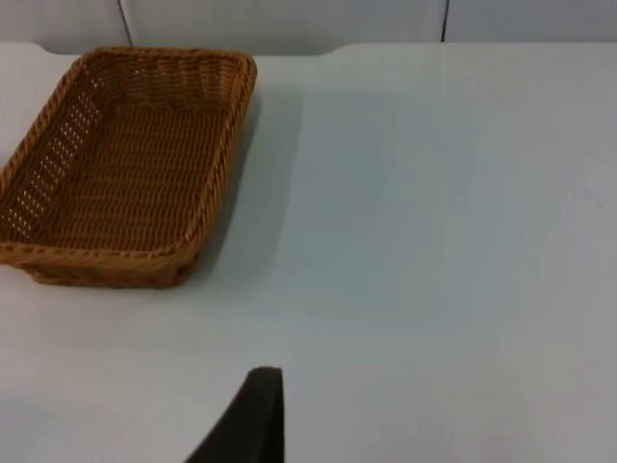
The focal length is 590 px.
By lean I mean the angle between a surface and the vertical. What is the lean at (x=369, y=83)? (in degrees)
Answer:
90
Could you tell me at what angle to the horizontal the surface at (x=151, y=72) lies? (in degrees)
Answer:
78
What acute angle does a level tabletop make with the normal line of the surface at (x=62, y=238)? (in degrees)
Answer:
88
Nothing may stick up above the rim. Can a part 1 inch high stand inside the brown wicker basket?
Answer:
Yep.
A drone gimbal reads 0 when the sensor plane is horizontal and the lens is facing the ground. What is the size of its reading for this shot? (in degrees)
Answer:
43
